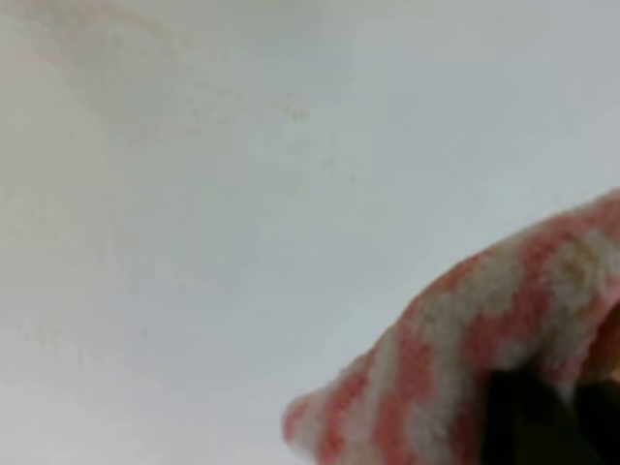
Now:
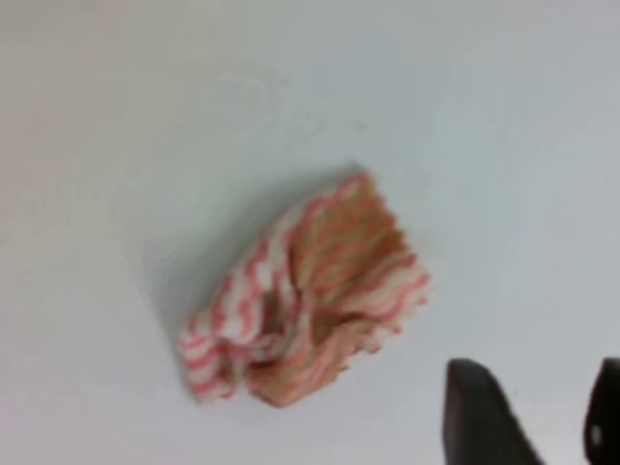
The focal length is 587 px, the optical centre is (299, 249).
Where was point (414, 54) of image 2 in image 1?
out of view
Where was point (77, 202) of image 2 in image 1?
out of view
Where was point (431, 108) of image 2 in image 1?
out of view
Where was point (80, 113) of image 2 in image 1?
out of view
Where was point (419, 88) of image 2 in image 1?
out of view
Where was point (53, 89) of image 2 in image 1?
out of view
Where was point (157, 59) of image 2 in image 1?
out of view
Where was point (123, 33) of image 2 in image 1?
out of view
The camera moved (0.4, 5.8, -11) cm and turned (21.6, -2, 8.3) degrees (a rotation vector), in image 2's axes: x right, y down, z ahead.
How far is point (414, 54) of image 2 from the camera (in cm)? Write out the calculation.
Match in image 1: out of view, so can't triangulate
Estimated depth ≈ 32.1 cm
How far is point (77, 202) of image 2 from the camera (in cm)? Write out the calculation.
Match in image 1: out of view, so can't triangulate
Estimated depth ≈ 29.4 cm
